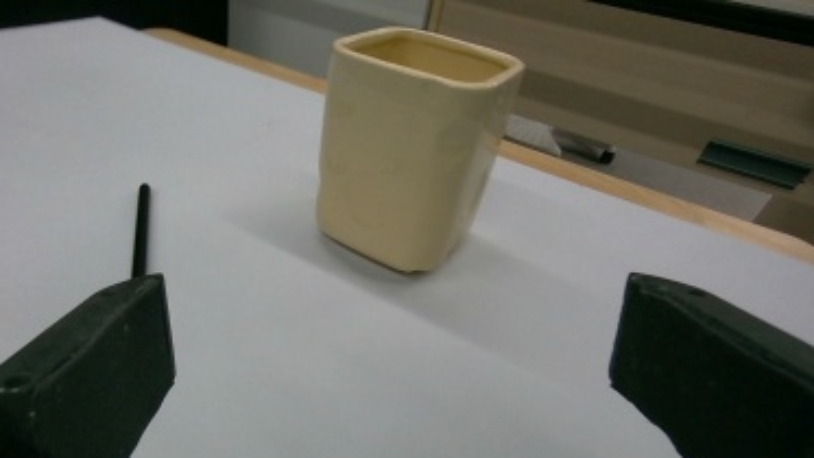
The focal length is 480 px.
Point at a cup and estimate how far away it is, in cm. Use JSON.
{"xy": [413, 147], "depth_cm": 21.7}
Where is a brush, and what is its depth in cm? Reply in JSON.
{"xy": [138, 230], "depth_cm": 26.2}
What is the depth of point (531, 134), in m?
1.838
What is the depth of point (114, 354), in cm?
7.2
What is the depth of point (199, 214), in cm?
28.9
